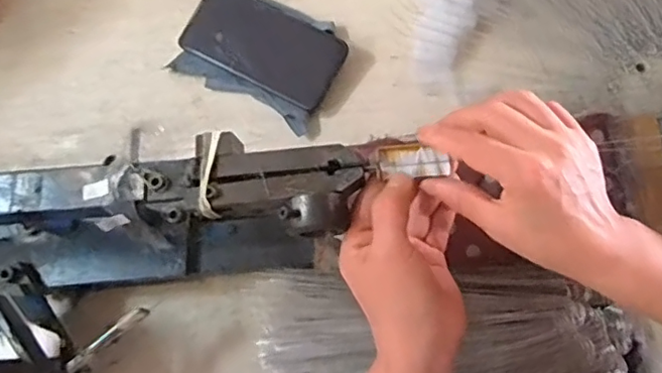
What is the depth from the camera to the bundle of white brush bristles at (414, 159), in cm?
38.6
